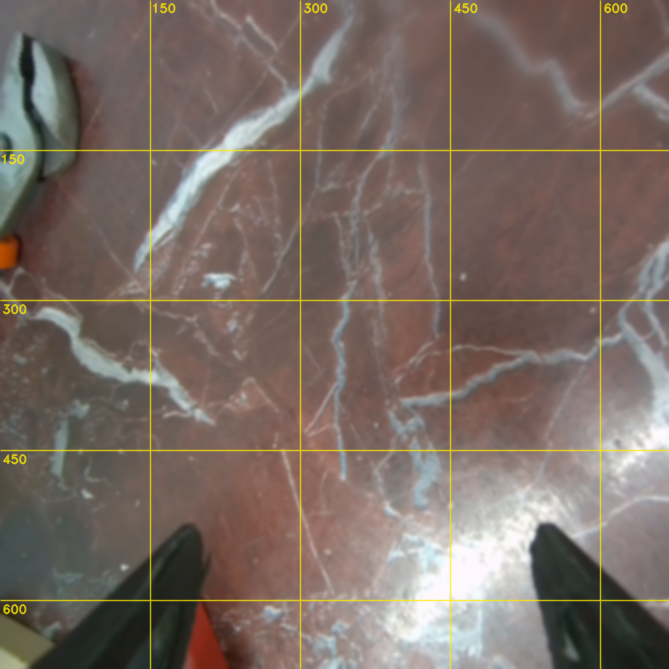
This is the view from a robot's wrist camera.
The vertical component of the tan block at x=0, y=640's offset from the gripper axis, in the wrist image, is 0.159 m down.
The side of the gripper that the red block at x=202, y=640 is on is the left.
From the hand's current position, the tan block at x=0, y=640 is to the left.
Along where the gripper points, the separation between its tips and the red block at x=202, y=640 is 0.034 m.
